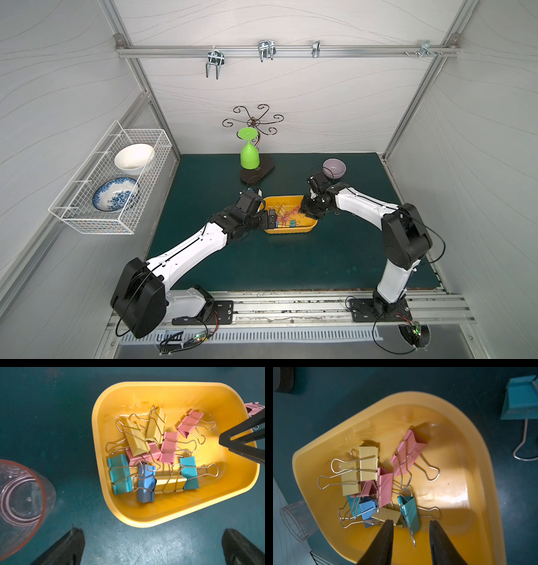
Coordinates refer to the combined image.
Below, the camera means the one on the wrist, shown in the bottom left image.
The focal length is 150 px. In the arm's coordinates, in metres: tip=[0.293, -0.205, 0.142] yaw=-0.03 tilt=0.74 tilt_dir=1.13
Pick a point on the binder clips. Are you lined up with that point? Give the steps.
Binder clips: at (150, 456)
Going straight down, the gripper lands at: (131, 516)
Offset right in the image ≈ 0.036 m
Offset up in the image ≈ 0.071 m
Image right, in the arm's axes = (cos(yaw), sin(yaw)) = (cos(-0.03), sin(-0.03)) = (1.000, -0.030)
Image up, in the arm's axes = (-sin(yaw), cos(yaw)) = (0.030, 1.000)
Move = offset right * image right + offset up * image up = 0.036 * (1.000, -0.030) + 0.071 * (0.030, 1.000) = (0.038, 0.070) m
Goal = tip + move = (0.293, -0.205) + (0.038, 0.070) = (0.331, -0.135) m
Length of the move = sqrt(0.038^2 + 0.070^2) = 0.080 m
Lined up (within 0.02 m)? 0.080 >= 0.02, so no
